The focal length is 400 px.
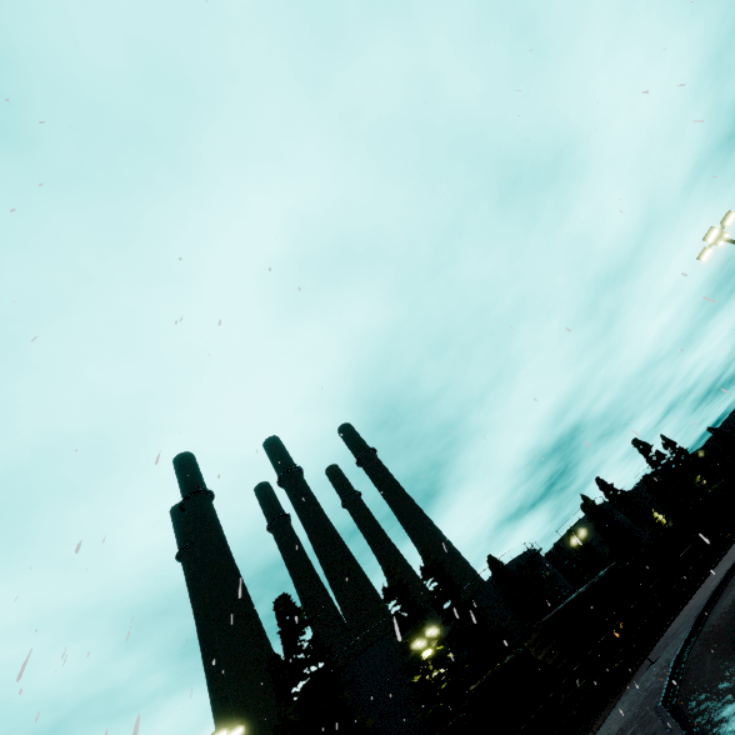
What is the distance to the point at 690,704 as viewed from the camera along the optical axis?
12825 mm

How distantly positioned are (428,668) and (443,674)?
1.26 m

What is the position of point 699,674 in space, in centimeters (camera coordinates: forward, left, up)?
(1469, -1229, -1130)

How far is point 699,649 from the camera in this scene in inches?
699

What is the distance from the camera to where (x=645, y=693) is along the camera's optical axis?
17.8 meters

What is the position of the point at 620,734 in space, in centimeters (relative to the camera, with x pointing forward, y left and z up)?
(1556, -986, -1421)

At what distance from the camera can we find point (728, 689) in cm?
1121

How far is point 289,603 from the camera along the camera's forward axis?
116 feet

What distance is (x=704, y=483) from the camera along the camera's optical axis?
70.9m

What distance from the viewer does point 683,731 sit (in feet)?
33.7

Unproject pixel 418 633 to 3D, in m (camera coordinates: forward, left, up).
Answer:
(33.24, -4.24, -21.79)

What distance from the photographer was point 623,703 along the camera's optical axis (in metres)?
20.1

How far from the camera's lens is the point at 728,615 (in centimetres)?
1830

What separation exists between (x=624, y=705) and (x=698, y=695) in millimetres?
8889
